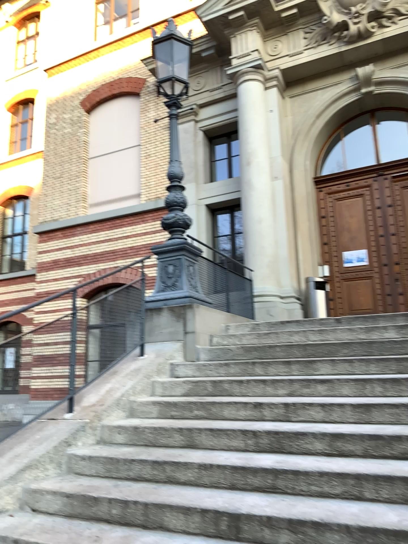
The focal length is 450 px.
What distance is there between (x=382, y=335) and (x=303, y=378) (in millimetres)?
986

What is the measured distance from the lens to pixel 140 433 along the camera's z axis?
10.6ft

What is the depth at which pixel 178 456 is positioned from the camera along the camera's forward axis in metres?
2.81

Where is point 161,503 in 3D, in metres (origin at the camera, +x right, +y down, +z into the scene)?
(-0.22, 1.26, 2.39)

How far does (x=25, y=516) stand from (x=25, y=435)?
70 cm

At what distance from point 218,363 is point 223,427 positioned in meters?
1.10

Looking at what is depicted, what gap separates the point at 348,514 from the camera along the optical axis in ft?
6.84

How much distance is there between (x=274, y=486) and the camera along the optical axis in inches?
94.2

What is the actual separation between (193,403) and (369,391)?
4.22 ft

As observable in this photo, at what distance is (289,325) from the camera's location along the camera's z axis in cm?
498

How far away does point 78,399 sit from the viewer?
3.60 meters

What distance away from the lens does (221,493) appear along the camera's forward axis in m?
2.44

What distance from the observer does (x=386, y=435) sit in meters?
2.57

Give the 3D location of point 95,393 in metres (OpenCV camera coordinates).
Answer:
(-0.88, 1.04, 3.72)

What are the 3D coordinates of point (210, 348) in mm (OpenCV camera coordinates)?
(73, 828, 4551)

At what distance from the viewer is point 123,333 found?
4.12 metres

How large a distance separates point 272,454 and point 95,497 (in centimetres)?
105
